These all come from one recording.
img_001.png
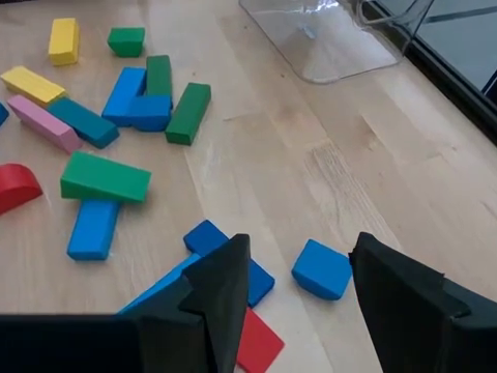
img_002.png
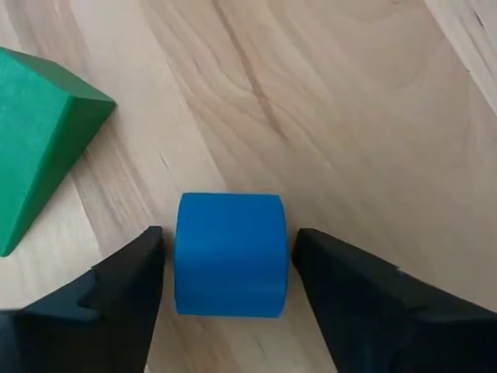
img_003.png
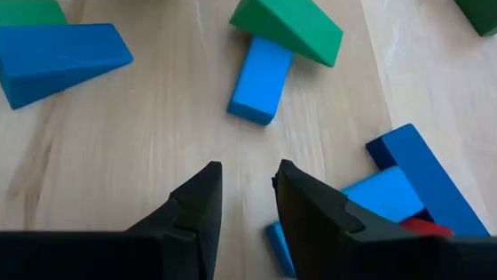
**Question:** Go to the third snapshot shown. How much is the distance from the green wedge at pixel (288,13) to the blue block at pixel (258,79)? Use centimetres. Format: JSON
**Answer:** {"result_cm": 3.8}

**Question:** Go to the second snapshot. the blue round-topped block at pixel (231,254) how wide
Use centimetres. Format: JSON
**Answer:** {"result_cm": 2.8}

